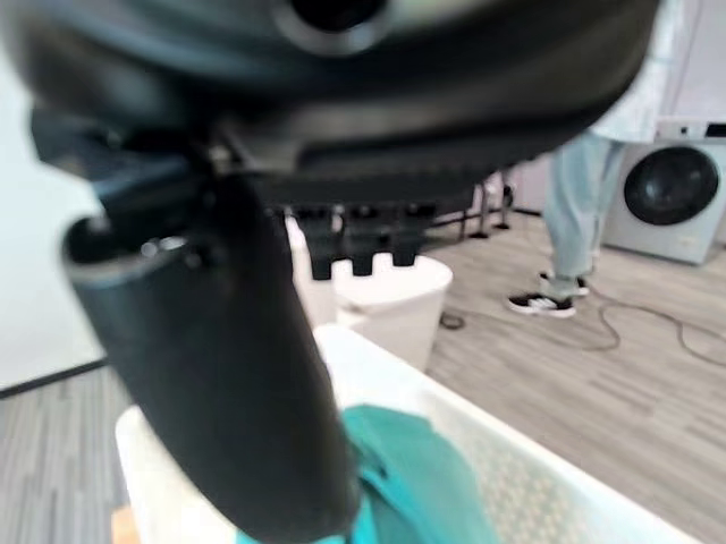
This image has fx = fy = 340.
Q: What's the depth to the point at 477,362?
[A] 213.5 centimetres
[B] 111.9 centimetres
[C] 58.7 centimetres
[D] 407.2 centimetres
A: B
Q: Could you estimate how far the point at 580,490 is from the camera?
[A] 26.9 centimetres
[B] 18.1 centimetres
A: A
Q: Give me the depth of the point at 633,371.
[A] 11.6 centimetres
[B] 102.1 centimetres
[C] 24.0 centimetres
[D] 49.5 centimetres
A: B
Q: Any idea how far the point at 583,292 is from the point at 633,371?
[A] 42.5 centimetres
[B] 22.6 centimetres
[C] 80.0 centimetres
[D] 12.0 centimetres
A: A
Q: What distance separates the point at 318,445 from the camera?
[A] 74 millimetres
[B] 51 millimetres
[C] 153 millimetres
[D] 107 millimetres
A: A
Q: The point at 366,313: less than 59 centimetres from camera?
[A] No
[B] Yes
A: A
